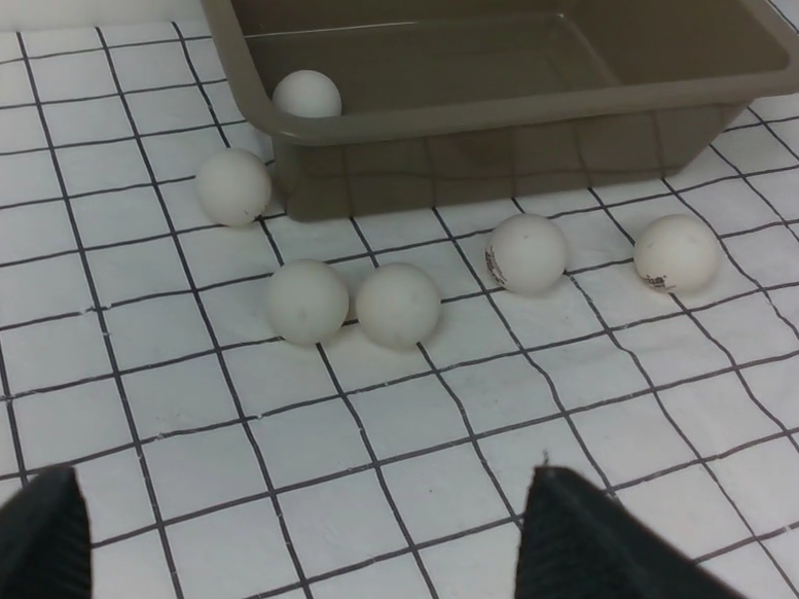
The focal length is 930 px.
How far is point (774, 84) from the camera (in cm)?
46.4
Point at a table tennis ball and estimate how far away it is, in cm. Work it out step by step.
Location: (678, 249)
Edges: (634, 253), (720, 253)
Apparent size = 720 - 634 = 86 px
Actual size ≈ 4.3 cm
Distance = focal length · actual size / apparent size = 930 · 4.3 / 86 = 46.5 cm
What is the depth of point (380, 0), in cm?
61.4
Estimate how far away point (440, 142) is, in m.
0.449
